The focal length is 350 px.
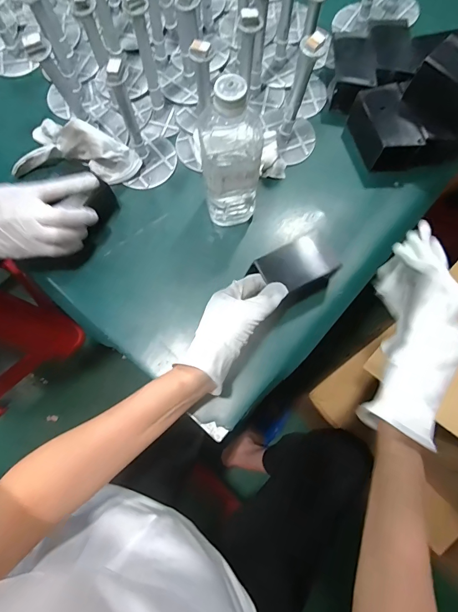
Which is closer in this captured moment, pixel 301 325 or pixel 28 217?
pixel 28 217

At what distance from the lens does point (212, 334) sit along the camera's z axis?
1.219ft

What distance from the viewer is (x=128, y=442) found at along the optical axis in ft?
1.191

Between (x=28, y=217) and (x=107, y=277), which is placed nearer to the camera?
(x=28, y=217)

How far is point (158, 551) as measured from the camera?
40.5 centimetres

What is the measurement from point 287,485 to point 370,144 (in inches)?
23.66

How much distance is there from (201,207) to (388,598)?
1.552 feet

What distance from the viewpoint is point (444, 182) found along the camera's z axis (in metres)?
0.517

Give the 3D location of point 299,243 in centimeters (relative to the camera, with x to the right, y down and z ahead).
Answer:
(8.5, -7.6, 42.8)

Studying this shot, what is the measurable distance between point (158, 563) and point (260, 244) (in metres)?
0.403

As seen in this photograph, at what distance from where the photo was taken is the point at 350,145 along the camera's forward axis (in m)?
0.531

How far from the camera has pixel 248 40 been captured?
420 mm

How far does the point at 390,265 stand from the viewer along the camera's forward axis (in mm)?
409

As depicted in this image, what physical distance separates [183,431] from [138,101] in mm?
501

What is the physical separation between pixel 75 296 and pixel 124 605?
0.336m

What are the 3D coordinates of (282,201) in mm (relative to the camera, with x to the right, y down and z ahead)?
(77, -151, 509)

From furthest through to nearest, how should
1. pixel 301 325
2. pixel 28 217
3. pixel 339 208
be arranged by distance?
pixel 339 208, pixel 301 325, pixel 28 217

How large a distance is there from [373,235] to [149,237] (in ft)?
1.028

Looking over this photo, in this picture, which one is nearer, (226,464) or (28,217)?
(28,217)

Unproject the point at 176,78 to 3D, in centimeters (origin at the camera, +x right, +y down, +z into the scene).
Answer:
(-8.2, -35.6, 55.1)

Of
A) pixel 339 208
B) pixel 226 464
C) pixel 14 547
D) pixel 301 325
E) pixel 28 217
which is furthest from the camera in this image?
pixel 226 464

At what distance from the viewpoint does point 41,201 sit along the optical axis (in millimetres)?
403

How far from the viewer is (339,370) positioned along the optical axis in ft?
2.591
